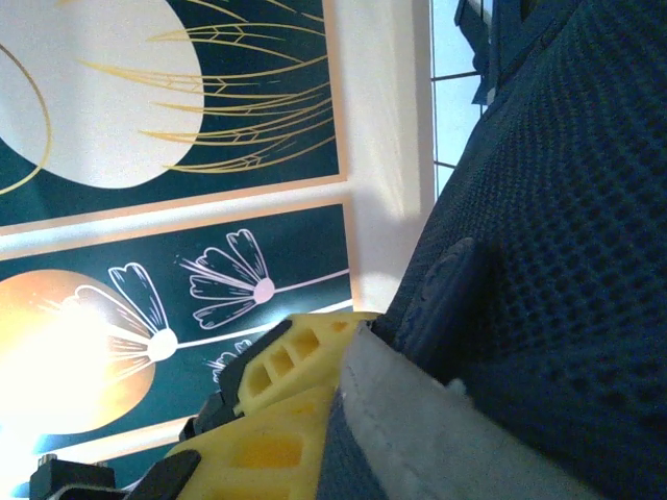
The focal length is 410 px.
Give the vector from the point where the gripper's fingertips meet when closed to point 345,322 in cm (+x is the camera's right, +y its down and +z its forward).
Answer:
(0.2, -1.0, 5.6)

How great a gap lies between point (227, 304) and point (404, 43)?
442 mm

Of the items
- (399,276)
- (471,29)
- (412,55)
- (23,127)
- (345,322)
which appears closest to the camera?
(345,322)

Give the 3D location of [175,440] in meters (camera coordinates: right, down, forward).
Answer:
(-0.259, 0.305, 0.670)

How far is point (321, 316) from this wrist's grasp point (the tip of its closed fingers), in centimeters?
6.6

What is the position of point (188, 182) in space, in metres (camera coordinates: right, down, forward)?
(-0.192, -0.095, 0.544)

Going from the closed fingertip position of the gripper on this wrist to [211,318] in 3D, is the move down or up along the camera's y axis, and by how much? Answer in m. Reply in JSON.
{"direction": "down", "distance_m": 0.061}

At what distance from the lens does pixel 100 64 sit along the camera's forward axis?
477 mm

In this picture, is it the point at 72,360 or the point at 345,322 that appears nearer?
the point at 345,322

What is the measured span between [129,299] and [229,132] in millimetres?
272

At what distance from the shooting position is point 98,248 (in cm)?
54.3

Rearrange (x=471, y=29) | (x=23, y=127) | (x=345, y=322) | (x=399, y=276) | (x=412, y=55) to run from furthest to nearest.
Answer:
(x=399, y=276)
(x=412, y=55)
(x=23, y=127)
(x=471, y=29)
(x=345, y=322)

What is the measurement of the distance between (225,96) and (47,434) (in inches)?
22.17

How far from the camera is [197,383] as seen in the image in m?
0.646

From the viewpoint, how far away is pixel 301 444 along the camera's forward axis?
71 mm

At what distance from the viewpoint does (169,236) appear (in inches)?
22.11

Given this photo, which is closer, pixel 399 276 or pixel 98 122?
pixel 98 122

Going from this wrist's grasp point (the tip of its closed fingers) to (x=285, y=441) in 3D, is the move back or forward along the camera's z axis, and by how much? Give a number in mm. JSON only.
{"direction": "back", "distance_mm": 22}

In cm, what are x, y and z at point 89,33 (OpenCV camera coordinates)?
(-27.8, -25.2, 46.4)

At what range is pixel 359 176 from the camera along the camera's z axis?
59.6cm

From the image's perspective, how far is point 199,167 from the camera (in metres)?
0.541

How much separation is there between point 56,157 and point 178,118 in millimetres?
154

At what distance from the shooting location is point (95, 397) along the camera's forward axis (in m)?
0.612

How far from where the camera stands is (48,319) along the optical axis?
557mm

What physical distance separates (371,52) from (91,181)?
1.304 ft

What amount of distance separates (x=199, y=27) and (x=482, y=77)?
33.3 cm

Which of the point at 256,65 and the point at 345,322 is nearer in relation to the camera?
the point at 345,322
